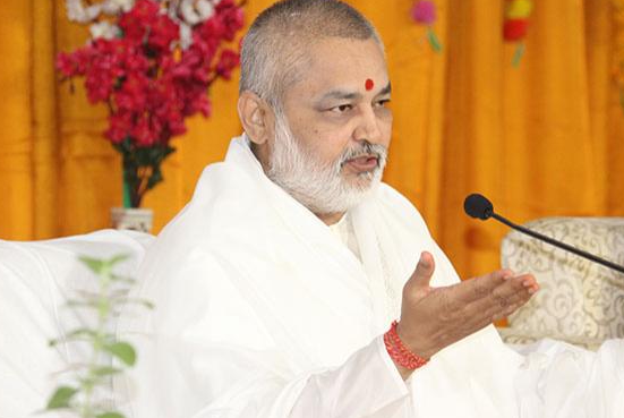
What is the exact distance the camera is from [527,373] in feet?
14.1

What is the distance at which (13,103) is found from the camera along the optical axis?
6.26m

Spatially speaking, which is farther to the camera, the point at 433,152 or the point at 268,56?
the point at 433,152

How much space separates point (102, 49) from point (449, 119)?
109 inches

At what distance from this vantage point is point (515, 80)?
8.43 meters

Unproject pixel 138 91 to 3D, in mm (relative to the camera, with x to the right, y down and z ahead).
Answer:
(-482, -327, 5858)

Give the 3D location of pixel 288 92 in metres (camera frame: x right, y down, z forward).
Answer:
(-0.05, -0.24, 4.25)

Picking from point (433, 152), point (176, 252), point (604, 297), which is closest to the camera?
point (176, 252)

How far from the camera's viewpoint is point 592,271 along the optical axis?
6266 millimetres

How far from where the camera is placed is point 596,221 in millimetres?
6566

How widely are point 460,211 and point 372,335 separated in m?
4.33

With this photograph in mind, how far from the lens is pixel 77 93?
21.3ft

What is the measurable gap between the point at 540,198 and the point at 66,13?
2.69m

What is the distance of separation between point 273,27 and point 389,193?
2.03 feet

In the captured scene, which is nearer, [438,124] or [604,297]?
[604,297]

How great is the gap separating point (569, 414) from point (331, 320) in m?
0.54

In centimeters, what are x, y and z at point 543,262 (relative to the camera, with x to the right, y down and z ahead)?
(69, 16, 626)

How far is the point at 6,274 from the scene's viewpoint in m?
3.76

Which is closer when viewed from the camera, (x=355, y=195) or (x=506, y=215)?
(x=355, y=195)

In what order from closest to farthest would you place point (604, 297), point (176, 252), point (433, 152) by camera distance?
point (176, 252) → point (604, 297) → point (433, 152)

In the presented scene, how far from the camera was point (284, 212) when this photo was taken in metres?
4.03

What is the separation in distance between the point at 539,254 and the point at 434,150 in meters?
1.83

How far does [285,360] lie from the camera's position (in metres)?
3.56
